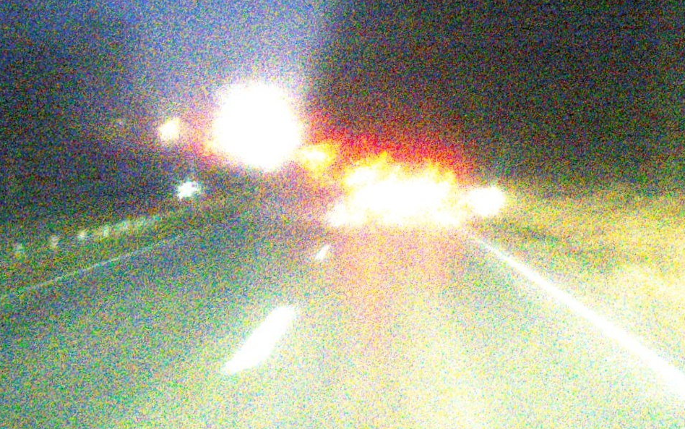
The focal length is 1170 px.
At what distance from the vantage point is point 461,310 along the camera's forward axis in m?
13.0

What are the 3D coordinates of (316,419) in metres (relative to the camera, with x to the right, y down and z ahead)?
(-0.16, 1.23, 7.48)

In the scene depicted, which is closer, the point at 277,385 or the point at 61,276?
the point at 277,385

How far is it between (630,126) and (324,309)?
2315 cm

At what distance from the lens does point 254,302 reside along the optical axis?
46.5ft

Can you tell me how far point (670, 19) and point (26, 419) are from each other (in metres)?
19.0

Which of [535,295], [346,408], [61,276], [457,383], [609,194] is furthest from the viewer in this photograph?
[609,194]

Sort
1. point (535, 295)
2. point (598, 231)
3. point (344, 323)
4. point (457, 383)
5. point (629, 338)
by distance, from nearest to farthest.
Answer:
point (457, 383), point (629, 338), point (344, 323), point (535, 295), point (598, 231)

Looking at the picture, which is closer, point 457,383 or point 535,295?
point 457,383

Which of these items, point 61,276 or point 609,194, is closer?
point 61,276

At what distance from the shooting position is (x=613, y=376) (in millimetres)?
8909

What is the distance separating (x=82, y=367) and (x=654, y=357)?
4.79m

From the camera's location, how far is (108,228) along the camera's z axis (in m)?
25.1

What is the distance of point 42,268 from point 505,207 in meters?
23.9

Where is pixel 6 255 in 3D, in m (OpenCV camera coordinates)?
(-4.91, 0.57, 17.64)

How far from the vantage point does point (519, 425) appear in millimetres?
7158

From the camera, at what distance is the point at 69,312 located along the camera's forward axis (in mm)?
13228

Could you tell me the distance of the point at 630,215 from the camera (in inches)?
912

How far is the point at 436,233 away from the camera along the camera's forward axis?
2933cm

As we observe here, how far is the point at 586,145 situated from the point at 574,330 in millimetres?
32498

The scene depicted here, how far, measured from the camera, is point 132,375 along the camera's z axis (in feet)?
29.8

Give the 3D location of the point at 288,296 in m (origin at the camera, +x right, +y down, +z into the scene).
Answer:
(-0.64, 0.93, 14.01)

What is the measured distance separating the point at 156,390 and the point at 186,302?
594 centimetres
